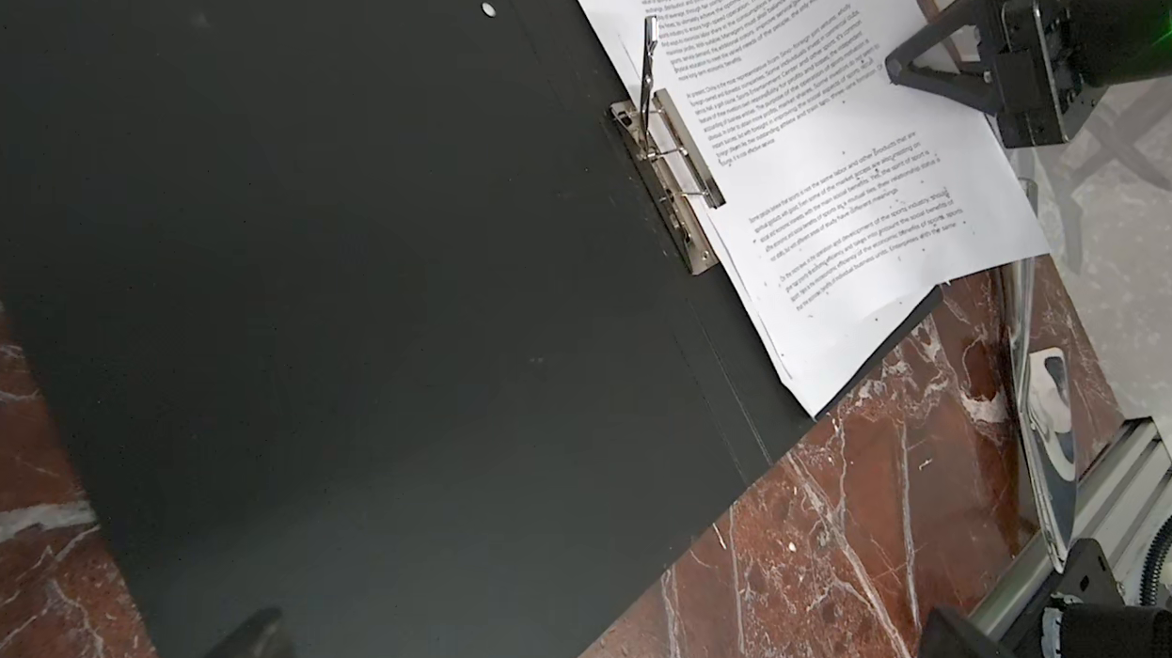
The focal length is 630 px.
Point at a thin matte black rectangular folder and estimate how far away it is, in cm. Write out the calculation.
Pixel: (411, 398)
Edges: (64, 441), (618, 138)
Span in the image = √((618 − 64)² + (441 − 138)²) = 631 px
Physical span ≈ 26.0 cm
Depth = focal length × physical span / span in the image = 630 × 26.0 / 631 = 26.0 cm
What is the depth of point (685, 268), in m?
0.349
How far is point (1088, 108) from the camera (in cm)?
29.0
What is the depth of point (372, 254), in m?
0.259
